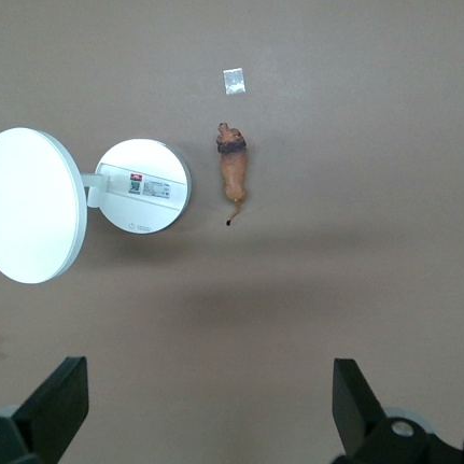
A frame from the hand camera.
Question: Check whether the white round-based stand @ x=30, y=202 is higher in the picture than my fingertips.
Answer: Yes

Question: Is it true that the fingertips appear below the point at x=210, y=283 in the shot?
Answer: Yes

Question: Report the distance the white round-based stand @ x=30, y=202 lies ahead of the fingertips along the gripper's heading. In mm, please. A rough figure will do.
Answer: Approx. 147 millimetres

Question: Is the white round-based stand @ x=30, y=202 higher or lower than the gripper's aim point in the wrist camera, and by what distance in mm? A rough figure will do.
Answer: Up 55 millimetres

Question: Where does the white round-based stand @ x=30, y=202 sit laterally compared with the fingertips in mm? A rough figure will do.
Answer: Left 143 millimetres

